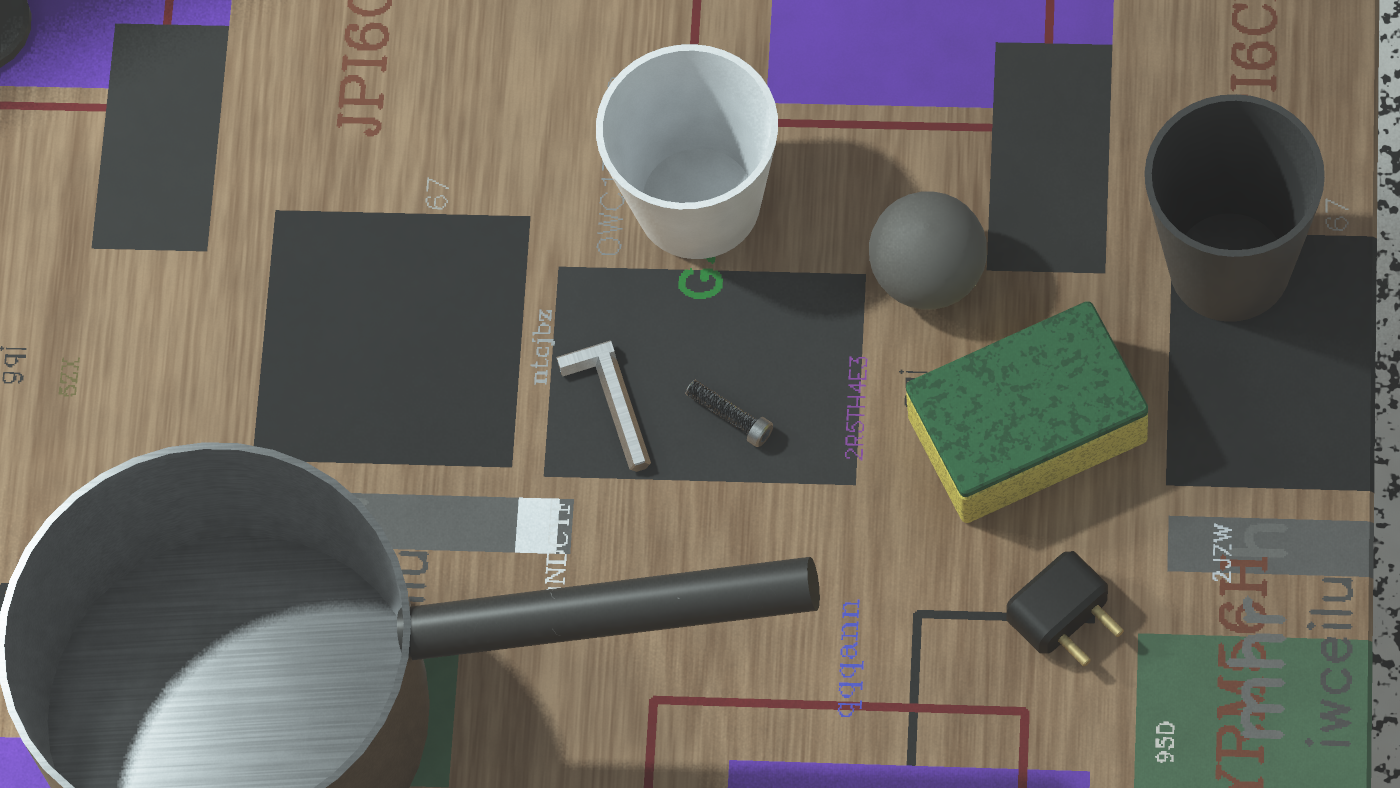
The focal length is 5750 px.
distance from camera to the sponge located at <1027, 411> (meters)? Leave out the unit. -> 2.42
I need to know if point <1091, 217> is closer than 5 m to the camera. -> yes
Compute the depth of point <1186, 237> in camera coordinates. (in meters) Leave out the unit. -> 2.39
